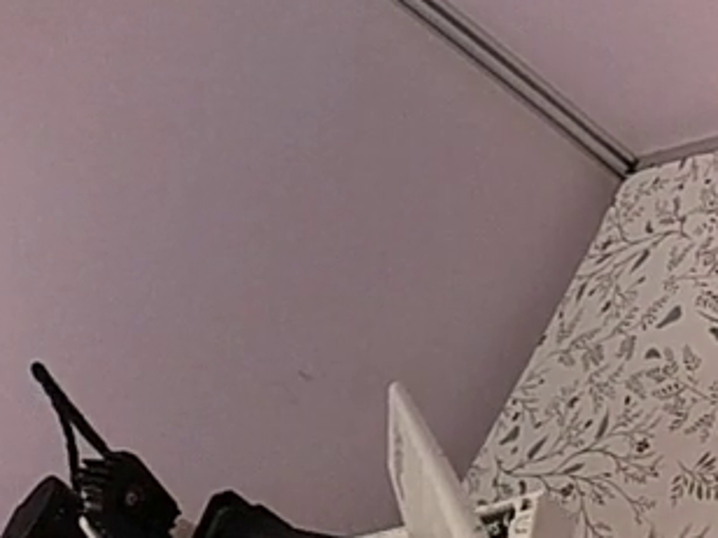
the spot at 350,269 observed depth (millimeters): 892
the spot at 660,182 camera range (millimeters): 843
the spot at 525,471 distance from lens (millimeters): 756
